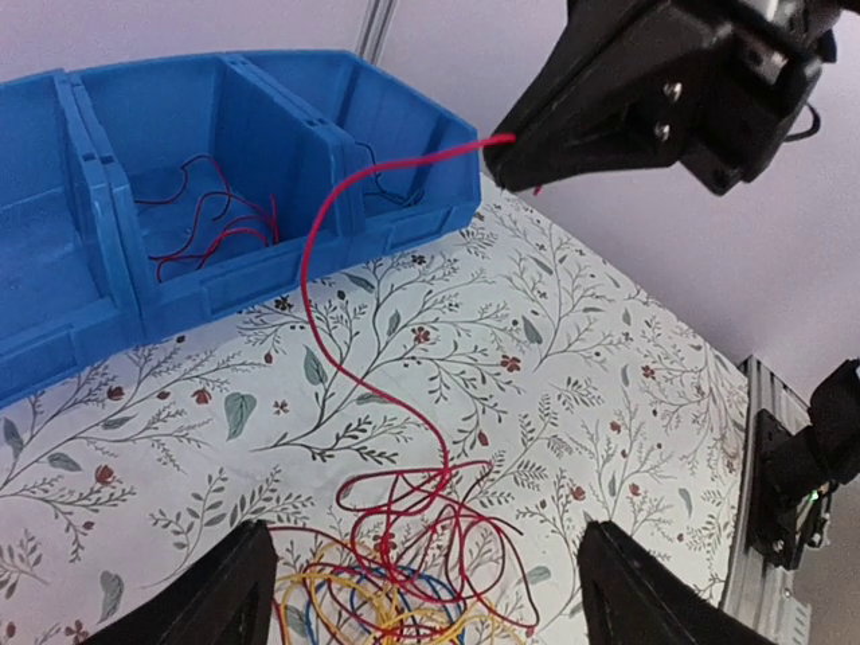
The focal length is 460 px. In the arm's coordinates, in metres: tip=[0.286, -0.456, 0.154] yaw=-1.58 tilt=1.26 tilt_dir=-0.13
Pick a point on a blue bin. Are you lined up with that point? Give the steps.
Blue bin: pixel (67, 296)
Going straight down, the gripper lands at: (327, 619)
Offset right in the image: about -0.212 m
Offset up in the image: about 0.159 m
Image right, in the arm's axes = (cos(yaw), sin(yaw)) = (cos(-1.58), sin(-1.58)) = (-0.009, -1.000)
Image up, in the arm's axes = (-sin(yaw), cos(yaw)) = (1.000, -0.009)
Move = offset right * image right + offset up * image up = -0.212 * (-0.009, -1.000) + 0.159 * (1.000, -0.009) = (0.161, 0.211) m
Goal = tip + move = (0.286, -0.456) + (0.161, 0.211) = (0.447, -0.245) m
Distance to move = sqrt(0.161^2 + 0.211^2) = 0.265 m
Lined up (within 0.02 m)? 0.265 >= 0.02, so no
